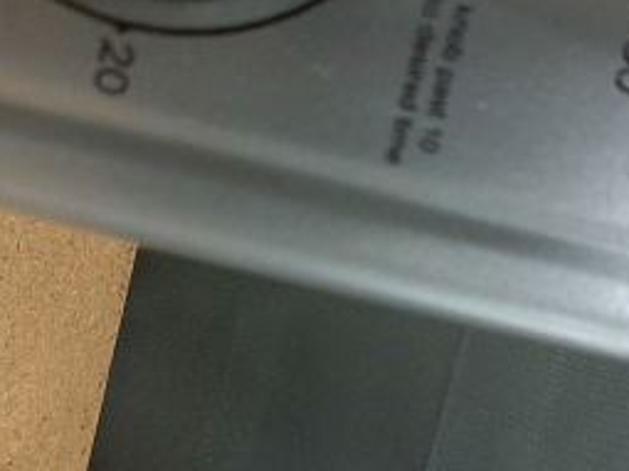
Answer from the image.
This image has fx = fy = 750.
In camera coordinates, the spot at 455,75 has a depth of 6 centimeters.
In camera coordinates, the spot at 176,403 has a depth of 45 centimeters.
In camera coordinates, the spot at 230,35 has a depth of 6 centimeters.
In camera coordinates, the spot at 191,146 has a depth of 6 centimeters.
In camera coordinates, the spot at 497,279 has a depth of 6 centimeters.
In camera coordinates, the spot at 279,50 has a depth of 6 centimeters.
